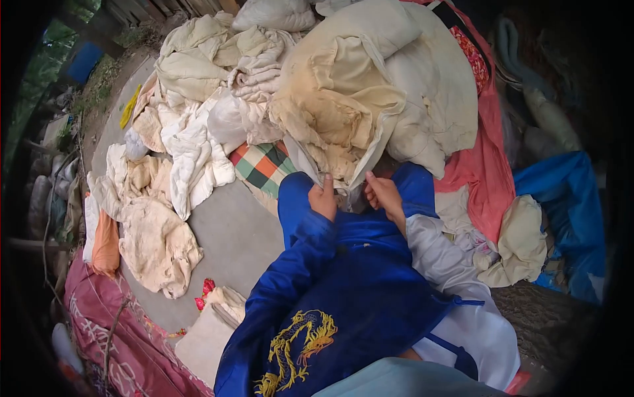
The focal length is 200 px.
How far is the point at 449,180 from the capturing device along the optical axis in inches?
35.04

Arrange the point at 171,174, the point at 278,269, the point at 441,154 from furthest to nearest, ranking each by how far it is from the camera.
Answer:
the point at 171,174 → the point at 441,154 → the point at 278,269

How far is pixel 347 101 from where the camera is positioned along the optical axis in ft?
1.585

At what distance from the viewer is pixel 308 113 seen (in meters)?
0.440

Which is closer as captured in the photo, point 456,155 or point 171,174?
point 456,155

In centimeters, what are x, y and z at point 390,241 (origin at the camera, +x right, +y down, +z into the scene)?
(23.3, 15.7, 56.2)

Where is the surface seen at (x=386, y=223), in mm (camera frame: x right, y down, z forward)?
(226, 109, 590)

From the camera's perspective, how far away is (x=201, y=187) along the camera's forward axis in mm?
1211

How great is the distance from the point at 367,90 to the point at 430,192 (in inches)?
14.56

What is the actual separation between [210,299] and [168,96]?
1.455 meters

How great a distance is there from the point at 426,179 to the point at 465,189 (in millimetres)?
610

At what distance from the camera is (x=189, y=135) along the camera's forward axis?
1.053 metres

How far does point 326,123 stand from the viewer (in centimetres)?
48.4

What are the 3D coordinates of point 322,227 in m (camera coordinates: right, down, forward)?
(0.022, 0.093, 0.477)

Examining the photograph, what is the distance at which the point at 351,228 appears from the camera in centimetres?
57.8

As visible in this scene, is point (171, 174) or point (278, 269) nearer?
point (278, 269)

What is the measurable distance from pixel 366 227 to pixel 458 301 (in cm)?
38.2

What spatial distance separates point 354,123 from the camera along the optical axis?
20.56 inches

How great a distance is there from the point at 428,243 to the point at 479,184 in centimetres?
84.9

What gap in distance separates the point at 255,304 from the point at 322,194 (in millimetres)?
306

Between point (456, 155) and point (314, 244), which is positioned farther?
point (456, 155)

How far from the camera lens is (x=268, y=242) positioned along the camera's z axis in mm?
1141

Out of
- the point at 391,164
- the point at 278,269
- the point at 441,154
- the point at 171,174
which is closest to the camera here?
the point at 278,269
